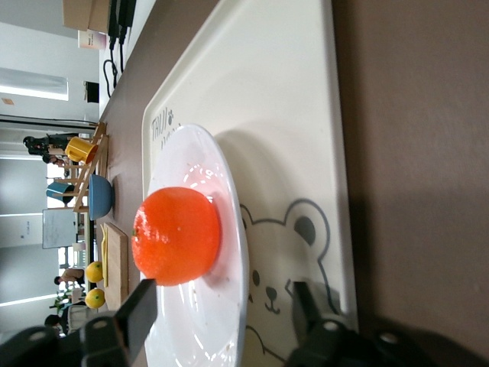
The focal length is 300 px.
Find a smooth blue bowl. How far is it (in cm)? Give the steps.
Location: (101, 193)
Edge pixels: (100, 176), (100, 217)
Apparent span = 217 - 176 = 41 px
Real span ≈ 11.7 cm
Distance = focal length · real span / apparent span = 300 · 11.7 / 41 = 85.6 cm
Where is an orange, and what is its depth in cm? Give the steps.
Location: (177, 229)
Edge pixels: (175, 187), (175, 284)
Apparent span = 284 - 187 = 97 px
Real span ≈ 7.3 cm
Distance = focal length · real span / apparent span = 300 · 7.3 / 97 = 22.6 cm
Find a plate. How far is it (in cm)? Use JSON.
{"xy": [197, 330], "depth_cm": 25.3}
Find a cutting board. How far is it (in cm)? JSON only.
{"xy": [116, 290], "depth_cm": 69.7}
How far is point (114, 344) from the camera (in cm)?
10.0
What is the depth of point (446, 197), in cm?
10.2
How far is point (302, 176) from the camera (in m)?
0.163
